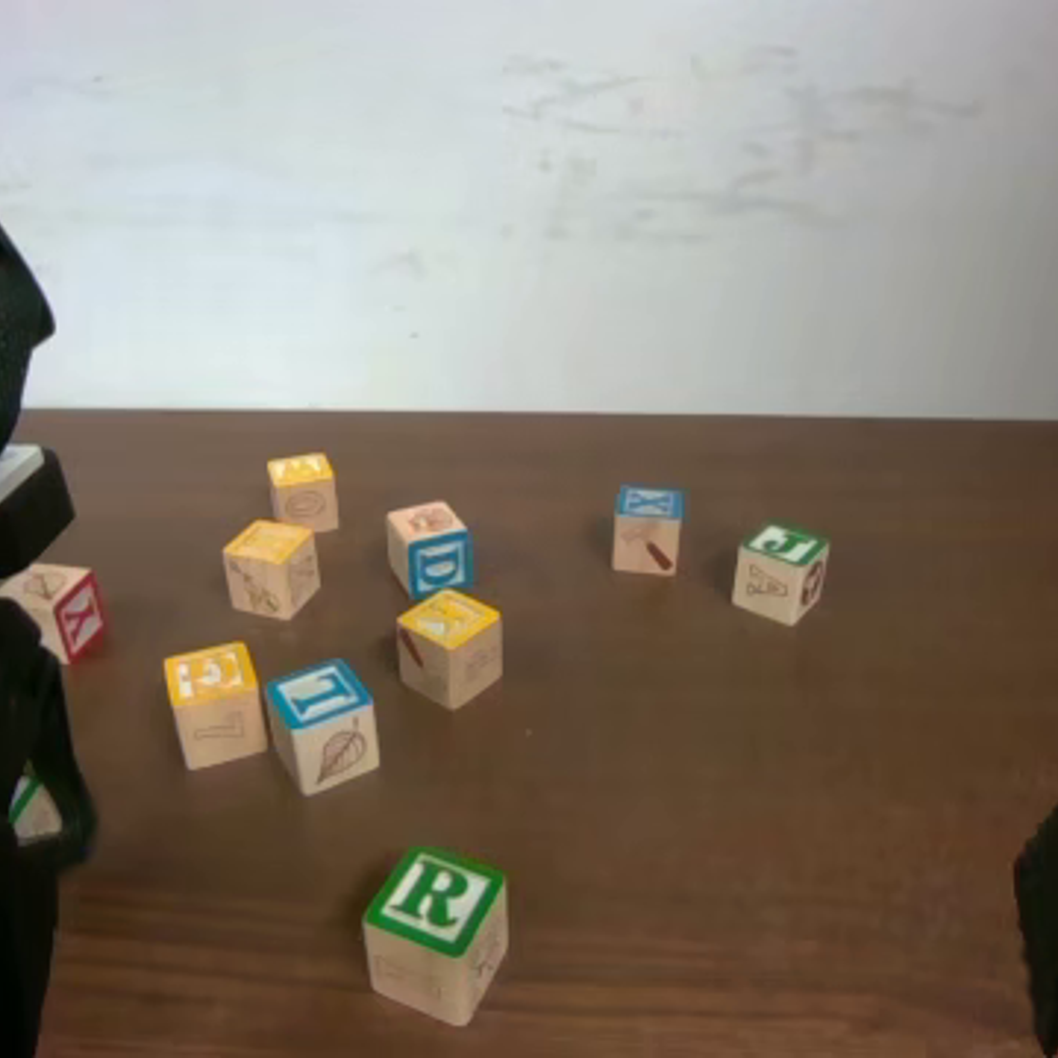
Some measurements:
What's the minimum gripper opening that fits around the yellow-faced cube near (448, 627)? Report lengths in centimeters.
Roughly 3.9 cm
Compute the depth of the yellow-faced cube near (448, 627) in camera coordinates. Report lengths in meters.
Roughly 0.369 m
